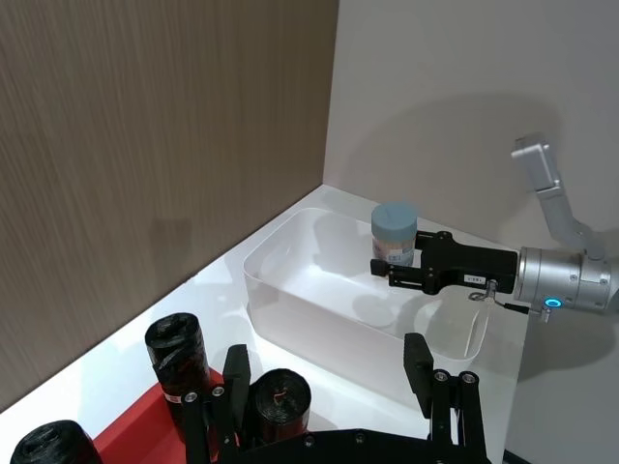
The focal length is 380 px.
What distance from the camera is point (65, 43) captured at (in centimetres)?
36.0

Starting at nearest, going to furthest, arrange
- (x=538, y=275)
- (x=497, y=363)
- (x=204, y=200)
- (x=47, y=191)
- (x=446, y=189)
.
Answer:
1. (x=538, y=275)
2. (x=47, y=191)
3. (x=497, y=363)
4. (x=204, y=200)
5. (x=446, y=189)

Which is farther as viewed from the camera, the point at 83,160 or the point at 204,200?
the point at 204,200

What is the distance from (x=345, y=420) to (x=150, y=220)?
0.362 m

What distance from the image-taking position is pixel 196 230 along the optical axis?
2.011ft

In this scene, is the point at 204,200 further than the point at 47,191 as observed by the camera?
Yes

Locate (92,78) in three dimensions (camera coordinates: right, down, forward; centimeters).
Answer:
(-22.8, -15.3, 39.2)

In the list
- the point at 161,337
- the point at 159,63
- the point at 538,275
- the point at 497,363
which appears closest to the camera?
the point at 161,337

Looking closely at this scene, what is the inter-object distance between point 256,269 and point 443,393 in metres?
0.404

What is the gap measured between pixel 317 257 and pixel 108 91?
1.293 feet

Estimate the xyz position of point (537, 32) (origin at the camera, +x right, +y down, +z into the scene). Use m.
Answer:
(0.357, -0.306, 0.596)

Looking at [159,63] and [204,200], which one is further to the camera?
[204,200]

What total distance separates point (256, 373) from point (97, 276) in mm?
239

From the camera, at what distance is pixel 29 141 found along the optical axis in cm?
36.3

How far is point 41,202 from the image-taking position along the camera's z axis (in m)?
0.392

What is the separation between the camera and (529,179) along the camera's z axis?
328 millimetres

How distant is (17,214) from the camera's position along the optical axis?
1.237ft

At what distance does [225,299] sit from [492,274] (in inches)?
15.58

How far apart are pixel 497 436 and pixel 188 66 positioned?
0.593m

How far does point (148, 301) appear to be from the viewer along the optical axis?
576mm

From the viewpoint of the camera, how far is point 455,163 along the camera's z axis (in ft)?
2.475

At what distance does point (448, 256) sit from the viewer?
415 millimetres

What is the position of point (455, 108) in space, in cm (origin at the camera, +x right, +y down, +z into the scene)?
(26.9, -21.9, 70.9)
